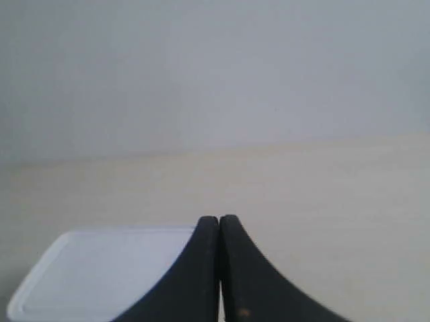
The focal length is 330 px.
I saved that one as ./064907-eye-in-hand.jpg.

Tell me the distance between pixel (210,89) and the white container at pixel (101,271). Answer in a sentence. Taking depth into account, pixel (210,89) and the white container at pixel (101,271) are 41.2 cm apart.
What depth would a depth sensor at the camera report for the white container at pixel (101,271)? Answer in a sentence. The camera's distance to the white container at pixel (101,271) comes out to 40.6 cm.
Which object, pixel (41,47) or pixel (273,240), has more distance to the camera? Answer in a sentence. When pixel (41,47) and pixel (273,240) are compared by camera distance, the farther is pixel (41,47).
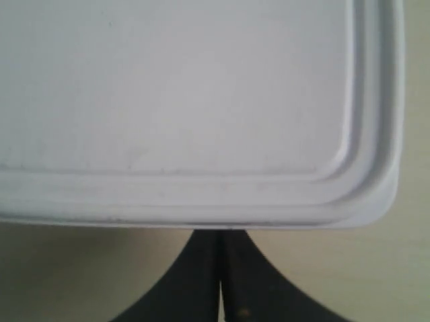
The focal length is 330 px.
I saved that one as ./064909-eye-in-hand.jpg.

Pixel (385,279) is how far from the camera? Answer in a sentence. Measured from the camera, pixel (385,279) is 14.6 cm away.
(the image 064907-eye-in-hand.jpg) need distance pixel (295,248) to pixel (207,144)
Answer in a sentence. The real-world distance between pixel (295,248) and pixel (207,144) is approximately 37.1 cm.
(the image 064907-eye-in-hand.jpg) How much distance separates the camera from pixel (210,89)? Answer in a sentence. In camera coordinates, pixel (210,89) has a depth of 68.0 cm.
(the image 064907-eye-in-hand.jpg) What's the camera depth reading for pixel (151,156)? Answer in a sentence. In camera coordinates, pixel (151,156) has a depth of 69.2 cm.
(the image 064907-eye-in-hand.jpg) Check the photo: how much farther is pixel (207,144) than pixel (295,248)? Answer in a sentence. Measured from the camera, pixel (207,144) sits behind pixel (295,248) by 32.1 cm.
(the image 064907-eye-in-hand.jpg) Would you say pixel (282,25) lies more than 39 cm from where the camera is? Yes.
